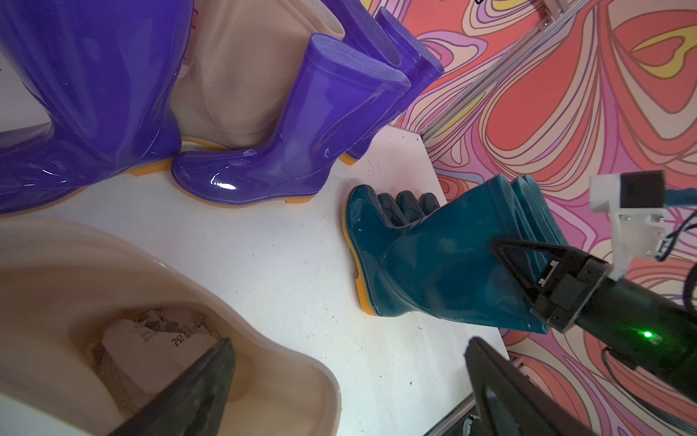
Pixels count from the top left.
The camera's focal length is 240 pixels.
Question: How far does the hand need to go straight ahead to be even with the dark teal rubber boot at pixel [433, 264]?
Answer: 9.0 inches

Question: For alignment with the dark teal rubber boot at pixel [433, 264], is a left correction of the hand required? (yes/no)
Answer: no

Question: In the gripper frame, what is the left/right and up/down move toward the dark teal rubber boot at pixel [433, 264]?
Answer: right by 4.9 inches, then down by 5.4 inches

